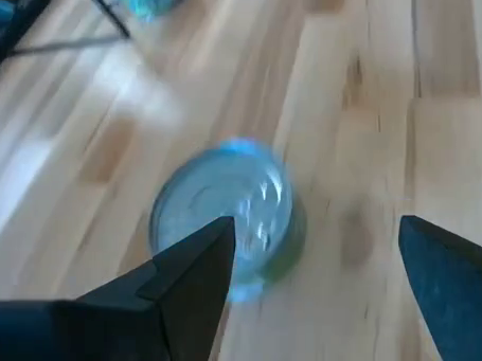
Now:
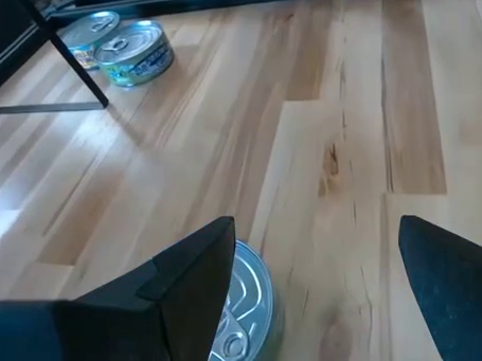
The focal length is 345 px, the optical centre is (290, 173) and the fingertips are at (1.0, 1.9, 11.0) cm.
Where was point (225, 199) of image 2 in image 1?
[246, 119]
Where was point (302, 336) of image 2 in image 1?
[324, 235]
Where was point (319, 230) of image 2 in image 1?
[343, 139]
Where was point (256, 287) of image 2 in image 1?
[276, 191]
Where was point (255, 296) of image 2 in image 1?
[275, 199]
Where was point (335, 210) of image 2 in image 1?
[359, 119]
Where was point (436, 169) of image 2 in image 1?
[470, 72]
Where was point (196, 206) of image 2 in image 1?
[218, 127]
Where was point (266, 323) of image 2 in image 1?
[284, 223]
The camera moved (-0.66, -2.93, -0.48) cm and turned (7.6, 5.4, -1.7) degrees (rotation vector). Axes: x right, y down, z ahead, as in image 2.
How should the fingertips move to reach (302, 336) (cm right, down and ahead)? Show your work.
Match in image 1: (324, 235)
Lens distortion: small
Without the rotation = (324, 235) rotated by (-7.6, -5.4, 1.7) degrees = (289, 284)
Shift in y = 284 − 336 = -52 px
Pixels from centre = 284 − 173 = 111 px
Depth = (focal length × move down − pixels from centre × move ahead) ÷ shift = (345 × (-2.93) − 111 × (-0.48)) ÷ (-52) = (-1010.85 − (-53.28)) ÷ (-52) = -957.57 ÷ (-52) = 18.4 cm
Right of the camera = (x − centre x) × depth ÷ focal length = (302 − 290) × 18.4 ÷ 345 = 0.6 cm
Down from the camera = (y − centre y) × depth ÷ focal length = (336 − 173) × 18.4 ÷ 345 = 8.7 cm
From the fingertips = (right, down, depth) − fingertips = (0.6, 8.7, 18.4) − (1.0, 1.9, 11.0) = (-0.4, 6.8, 7.4) cm
Between the fingers? no
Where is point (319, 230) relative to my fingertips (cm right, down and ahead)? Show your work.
Match in image 1: (343, 139)
Lens distortion: small
Without the rotation = (343, 139) rotated by (-7.6, -5.4, 1.7) degrees = (310, 186)
Shift in y = 186 − 230 = -44 px
Pixels from centre = 186 − 173 = 13 px
Depth = (focal length × move down − pixels from centre × move ahead) ÷ shift = (345 × (-2.93) − 13 × (-0.48)) ÷ (-44) = (-1010.85 − (-6.24)) ÷ (-44) = -1004.61 ÷ (-44) = 22.8 cm
Right of the camera = (x − centre x) × depth ÷ focal length = (319 − 290) × 22.8 ÷ 345 = 1.9 cm
Down from the camera = (y − centre y) × depth ÷ focal length = (230 − 173) × 22.8 ÷ 345 = 3.8 cm
From the fingertips = (right, down, depth) − fingertips = (1.9, 3.8, 22.8) − (1.0, 1.9, 11.0) = (0.9, 1.9, 11.8) cm
Between the fingers? no
